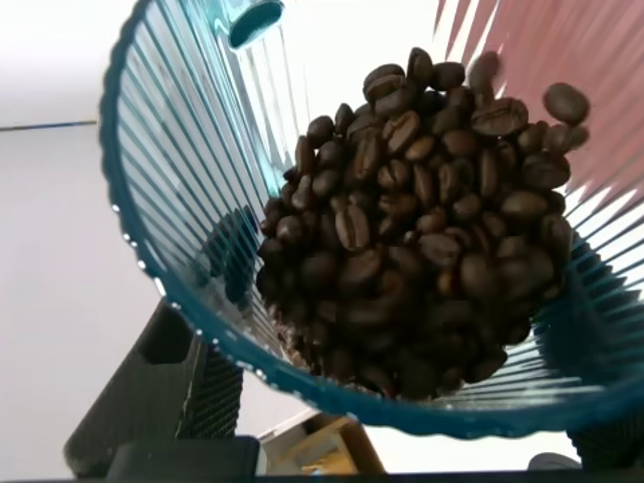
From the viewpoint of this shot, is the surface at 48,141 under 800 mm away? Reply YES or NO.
YES
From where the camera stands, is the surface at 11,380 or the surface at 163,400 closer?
The surface at 163,400
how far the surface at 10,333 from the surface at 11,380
~44 mm
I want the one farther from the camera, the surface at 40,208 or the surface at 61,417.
The surface at 40,208
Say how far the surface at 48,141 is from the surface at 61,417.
~299 mm
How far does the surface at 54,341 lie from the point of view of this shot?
~416 mm
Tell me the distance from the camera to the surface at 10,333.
~419 mm
